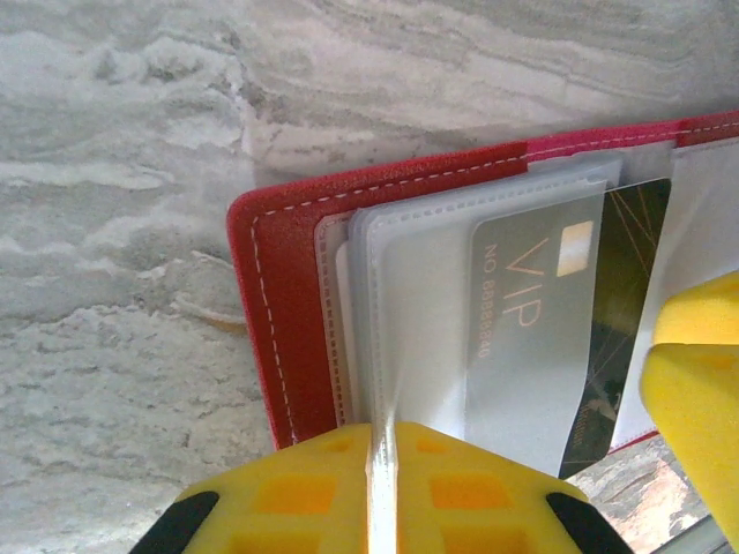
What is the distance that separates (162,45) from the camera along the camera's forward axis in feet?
0.198

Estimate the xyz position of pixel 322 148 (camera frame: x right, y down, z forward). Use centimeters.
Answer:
(-0.9, -2.1, 7.5)

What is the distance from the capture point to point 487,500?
0.069 m

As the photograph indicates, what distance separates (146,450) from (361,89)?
75 millimetres

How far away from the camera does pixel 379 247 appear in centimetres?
7.4

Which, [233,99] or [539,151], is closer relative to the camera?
[233,99]

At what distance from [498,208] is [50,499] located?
0.308 feet

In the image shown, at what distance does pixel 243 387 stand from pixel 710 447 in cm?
8.8

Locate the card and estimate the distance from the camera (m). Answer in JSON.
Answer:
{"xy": [624, 289], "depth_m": 0.109}

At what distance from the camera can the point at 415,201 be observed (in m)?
0.076

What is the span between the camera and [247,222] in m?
0.070

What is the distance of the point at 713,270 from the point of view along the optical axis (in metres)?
0.129

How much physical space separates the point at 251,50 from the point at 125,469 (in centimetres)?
7.5

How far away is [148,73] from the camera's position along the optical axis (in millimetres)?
61

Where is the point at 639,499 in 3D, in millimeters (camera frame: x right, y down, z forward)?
(110, 92, 186)

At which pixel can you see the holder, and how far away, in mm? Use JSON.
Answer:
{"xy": [288, 313], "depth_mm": 77}

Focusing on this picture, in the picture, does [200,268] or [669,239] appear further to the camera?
[669,239]

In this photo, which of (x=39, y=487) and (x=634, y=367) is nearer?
(x=39, y=487)

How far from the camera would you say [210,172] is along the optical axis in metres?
0.069
